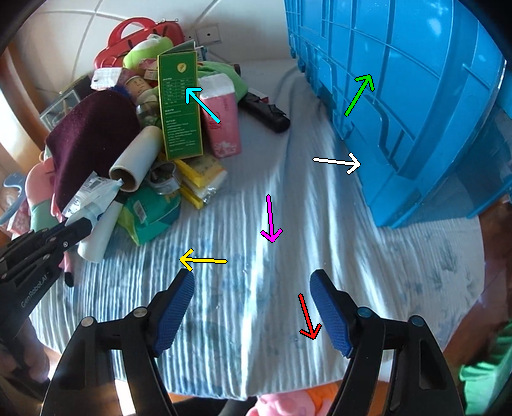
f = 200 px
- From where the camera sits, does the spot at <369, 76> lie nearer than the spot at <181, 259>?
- Yes
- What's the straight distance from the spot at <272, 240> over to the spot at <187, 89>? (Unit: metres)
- Roughly 0.223 m.
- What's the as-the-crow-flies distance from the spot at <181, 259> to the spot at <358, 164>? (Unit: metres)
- About 0.278 m.
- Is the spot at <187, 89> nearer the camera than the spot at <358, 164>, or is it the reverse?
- The spot at <187, 89>, it seems.
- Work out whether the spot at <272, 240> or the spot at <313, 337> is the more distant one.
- The more distant is the spot at <272, 240>.
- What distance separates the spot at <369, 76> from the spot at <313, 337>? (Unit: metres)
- They're about 0.265 m apart.
